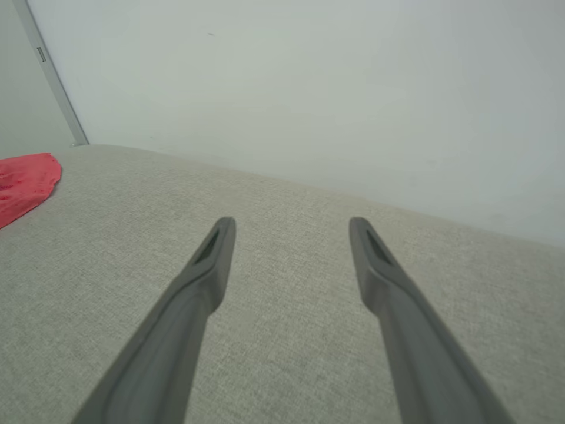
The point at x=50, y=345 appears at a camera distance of 0.185 meters.
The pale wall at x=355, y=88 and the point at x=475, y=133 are 0.178 meters apart.
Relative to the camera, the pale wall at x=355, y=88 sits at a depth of 0.423 meters.
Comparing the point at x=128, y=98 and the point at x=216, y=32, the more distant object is the point at x=128, y=98.
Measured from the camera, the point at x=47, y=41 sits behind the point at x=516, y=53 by 0.432 meters.
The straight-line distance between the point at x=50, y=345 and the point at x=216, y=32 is 0.504 meters.
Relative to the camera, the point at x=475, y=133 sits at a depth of 0.377 meters.
